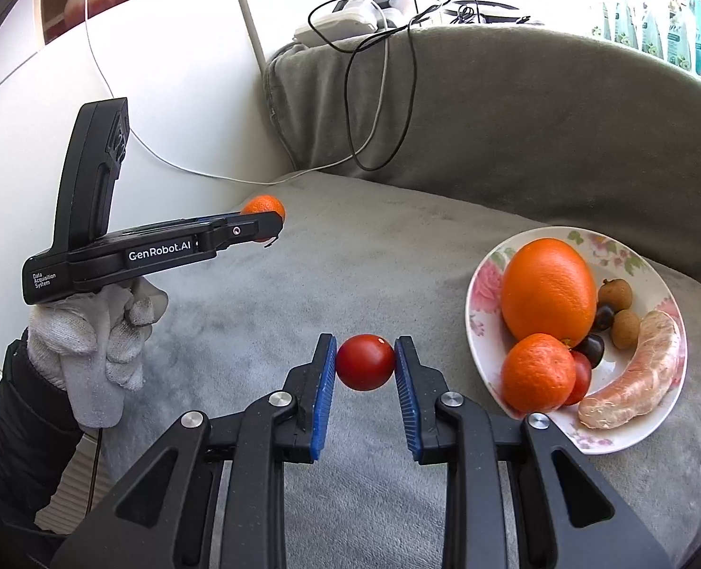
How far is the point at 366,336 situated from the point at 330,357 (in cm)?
2.0

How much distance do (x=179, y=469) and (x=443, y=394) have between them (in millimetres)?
74

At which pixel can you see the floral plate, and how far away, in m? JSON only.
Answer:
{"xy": [486, 274], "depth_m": 0.190}

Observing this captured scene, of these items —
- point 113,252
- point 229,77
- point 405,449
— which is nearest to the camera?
point 113,252

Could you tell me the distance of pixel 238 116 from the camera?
37.3cm

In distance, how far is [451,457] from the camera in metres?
0.064

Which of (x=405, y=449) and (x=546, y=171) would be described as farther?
(x=546, y=171)

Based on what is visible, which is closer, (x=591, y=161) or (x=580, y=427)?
(x=580, y=427)

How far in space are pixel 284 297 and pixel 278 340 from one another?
46 mm

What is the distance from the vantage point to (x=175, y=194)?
34.8cm

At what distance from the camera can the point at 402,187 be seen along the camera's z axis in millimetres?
368

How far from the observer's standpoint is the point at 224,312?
268 mm

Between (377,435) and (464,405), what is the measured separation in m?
0.107

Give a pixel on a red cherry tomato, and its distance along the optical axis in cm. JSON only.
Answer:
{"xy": [365, 362], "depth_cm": 11.1}

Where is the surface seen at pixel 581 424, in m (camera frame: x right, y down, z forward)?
(0.125, 0.080, 0.109)

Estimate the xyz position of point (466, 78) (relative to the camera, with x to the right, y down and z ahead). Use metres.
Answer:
(0.110, -0.197, 0.212)

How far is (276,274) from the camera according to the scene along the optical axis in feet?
0.951

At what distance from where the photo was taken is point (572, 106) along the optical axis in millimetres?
164

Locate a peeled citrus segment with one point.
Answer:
(637, 374)

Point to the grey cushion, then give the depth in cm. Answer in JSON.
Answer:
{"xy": [360, 265], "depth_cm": 26.8}

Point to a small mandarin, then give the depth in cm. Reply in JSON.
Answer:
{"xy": [538, 371], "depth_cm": 10.8}

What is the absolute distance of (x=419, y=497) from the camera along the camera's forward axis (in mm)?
126
